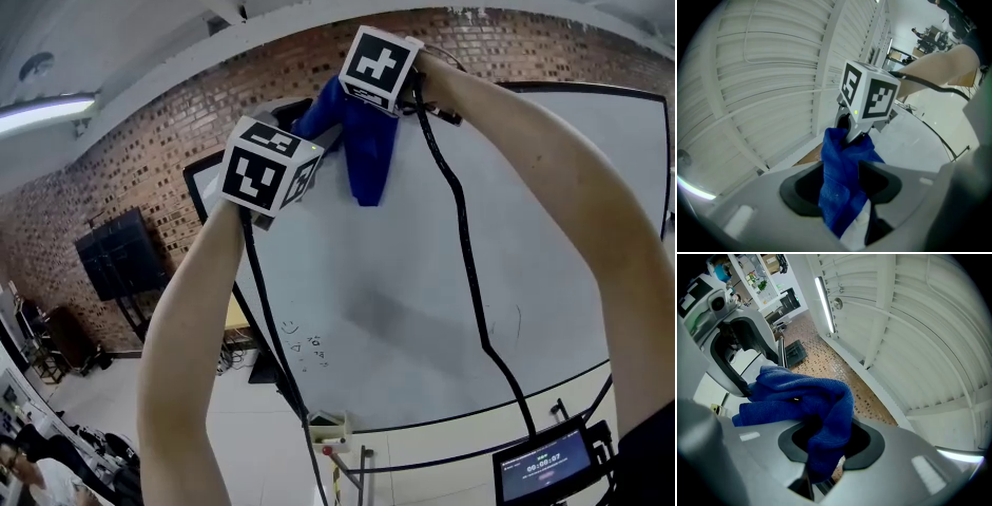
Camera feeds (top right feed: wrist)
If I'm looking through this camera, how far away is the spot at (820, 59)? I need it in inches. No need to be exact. 37
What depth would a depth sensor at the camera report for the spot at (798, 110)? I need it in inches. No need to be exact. 50
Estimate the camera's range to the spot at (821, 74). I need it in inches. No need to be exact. 41
